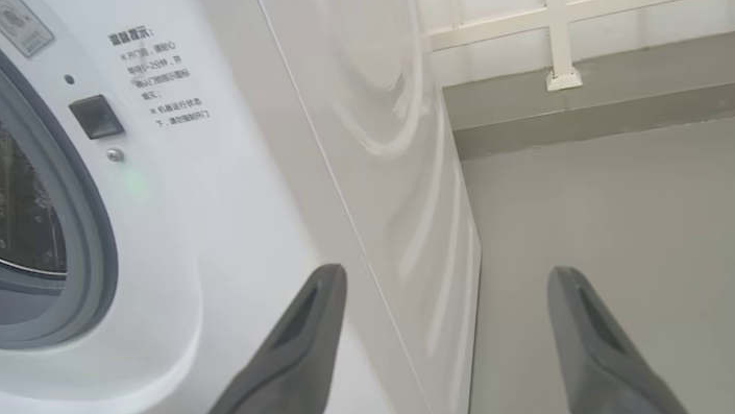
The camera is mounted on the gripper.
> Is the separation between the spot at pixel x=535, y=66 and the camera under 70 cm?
No
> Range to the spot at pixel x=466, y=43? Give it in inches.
It's about 44.7 in away.
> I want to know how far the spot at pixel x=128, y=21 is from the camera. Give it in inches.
It's about 9.5 in away.
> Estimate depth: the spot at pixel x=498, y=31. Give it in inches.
The spot at pixel x=498, y=31 sits about 43.2 in away.
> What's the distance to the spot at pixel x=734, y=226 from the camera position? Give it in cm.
68.5 cm, roughly.
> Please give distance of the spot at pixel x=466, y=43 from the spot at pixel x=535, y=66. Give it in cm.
Looks like 17.7 cm.
